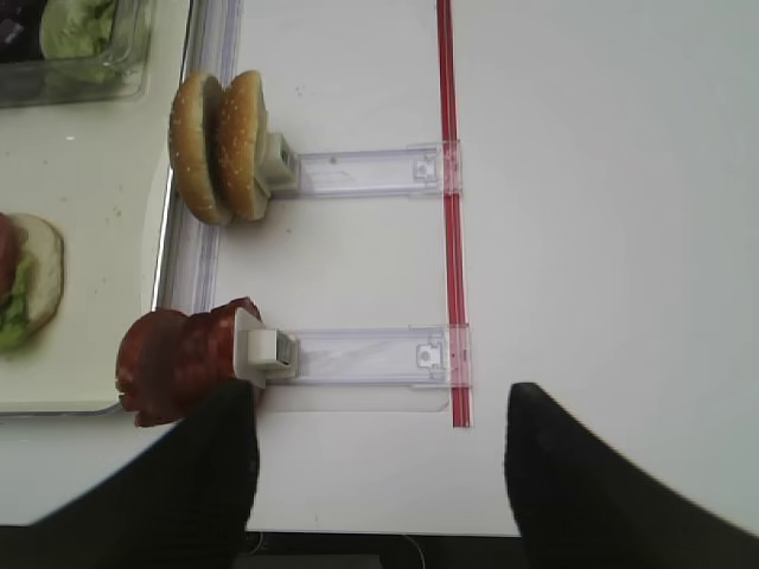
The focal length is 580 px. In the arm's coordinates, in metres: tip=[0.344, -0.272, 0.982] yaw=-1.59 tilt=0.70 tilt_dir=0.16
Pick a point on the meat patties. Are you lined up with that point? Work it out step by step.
Meat patties: pixel (179, 362)
Where the gripper would land if it went straight down: (438, 444)
Error right in the picture ≈ -0.134 m
Error up in the picture ≈ 0.041 m
Picture right, in the arm's axes = (cos(yaw), sin(yaw)) = (cos(-1.59), sin(-1.59)) = (-0.019, -1.000)
Picture up, in the arm's axes = (-sin(yaw), cos(yaw)) = (1.000, -0.019)
Move = error right × picture right + error up × picture up = -0.134 × (-0.019, -1.000) + 0.041 × (1.000, -0.019) = (0.044, 0.133) m
Goal = tip + move = (0.344, -0.272) + (0.044, 0.133) = (0.388, -0.139) m
Distance to move = √(0.044² + 0.133²) = 0.140 m
Lined up (within 0.02 m)? 0.140 ≥ 0.02, so no
